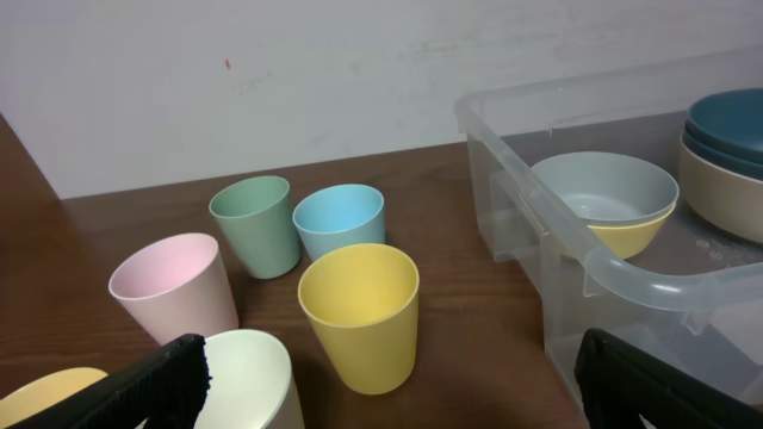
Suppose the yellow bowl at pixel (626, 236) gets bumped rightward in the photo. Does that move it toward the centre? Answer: no
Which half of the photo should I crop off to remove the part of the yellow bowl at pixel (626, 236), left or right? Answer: right
